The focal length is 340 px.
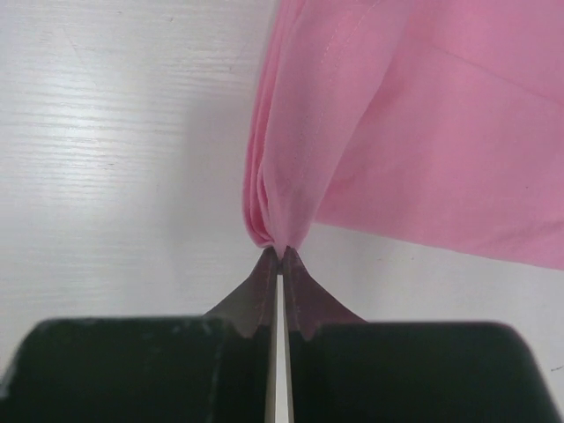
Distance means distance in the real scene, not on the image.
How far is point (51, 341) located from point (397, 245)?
0.217 m

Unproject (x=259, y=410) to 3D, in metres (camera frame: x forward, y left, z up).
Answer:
(0.061, 0.004, -0.036)

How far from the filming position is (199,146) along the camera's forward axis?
0.614 feet

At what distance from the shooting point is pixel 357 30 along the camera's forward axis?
7.07 inches

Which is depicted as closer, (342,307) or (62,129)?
(342,307)

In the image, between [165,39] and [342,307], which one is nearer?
[342,307]

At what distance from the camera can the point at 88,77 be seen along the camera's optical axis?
0.552 ft

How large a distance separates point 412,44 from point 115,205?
18.7 cm

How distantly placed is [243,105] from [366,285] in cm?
14.0

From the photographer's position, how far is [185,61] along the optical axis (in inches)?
6.82

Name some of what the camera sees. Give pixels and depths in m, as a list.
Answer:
- shirt (423, 132): 0.202 m

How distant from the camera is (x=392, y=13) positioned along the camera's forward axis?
18.1 centimetres

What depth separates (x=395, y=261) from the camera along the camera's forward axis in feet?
0.749

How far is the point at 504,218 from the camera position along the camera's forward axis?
8.98 inches

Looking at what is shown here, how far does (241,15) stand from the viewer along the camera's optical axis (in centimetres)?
17.1

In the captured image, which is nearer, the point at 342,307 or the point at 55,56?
the point at 342,307

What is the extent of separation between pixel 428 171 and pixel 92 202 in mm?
197

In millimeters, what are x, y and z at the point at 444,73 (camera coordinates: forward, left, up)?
(195, -95, 80)
